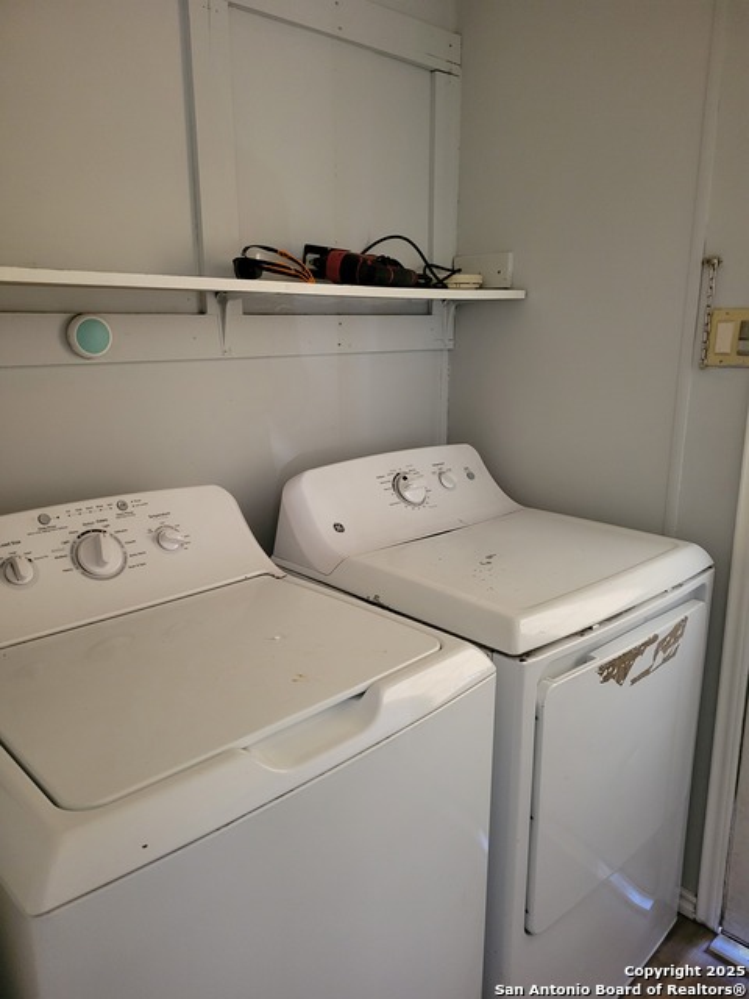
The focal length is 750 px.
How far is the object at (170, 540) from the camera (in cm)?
133.5
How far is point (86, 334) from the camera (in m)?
1.335
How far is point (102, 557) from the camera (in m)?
1.235
